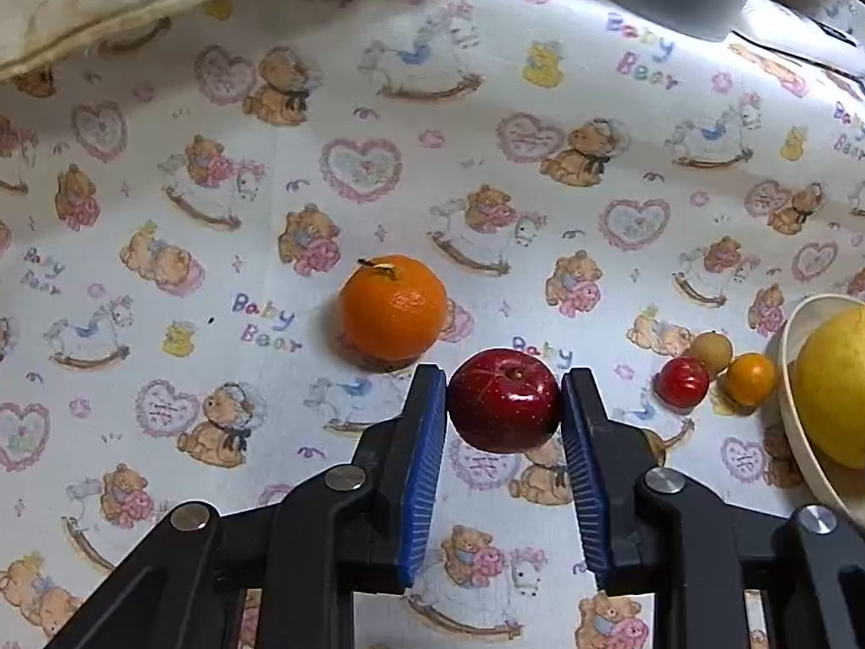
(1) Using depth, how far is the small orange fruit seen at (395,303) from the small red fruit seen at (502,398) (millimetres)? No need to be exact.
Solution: That's roughly 98 mm.
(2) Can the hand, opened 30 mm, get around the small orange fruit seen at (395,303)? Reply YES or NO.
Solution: NO
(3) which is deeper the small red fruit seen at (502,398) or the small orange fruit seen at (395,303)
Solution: The small orange fruit is the farther one.
